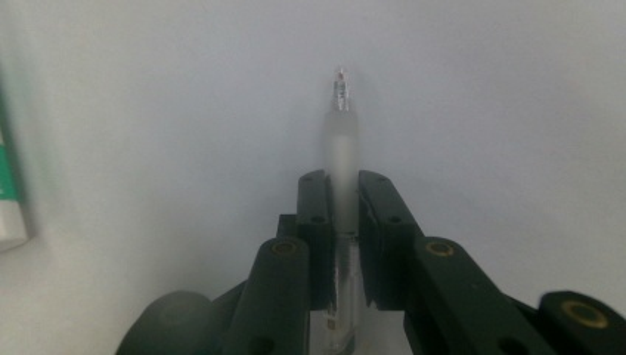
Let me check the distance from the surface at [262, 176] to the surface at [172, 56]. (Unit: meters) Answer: approximately 0.06 meters
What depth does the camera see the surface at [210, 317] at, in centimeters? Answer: approximately 5 centimeters
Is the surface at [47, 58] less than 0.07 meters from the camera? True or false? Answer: false
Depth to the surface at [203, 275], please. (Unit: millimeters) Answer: approximately 116 millimeters
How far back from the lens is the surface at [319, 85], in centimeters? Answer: approximately 12 centimeters
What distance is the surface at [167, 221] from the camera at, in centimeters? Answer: approximately 12 centimeters
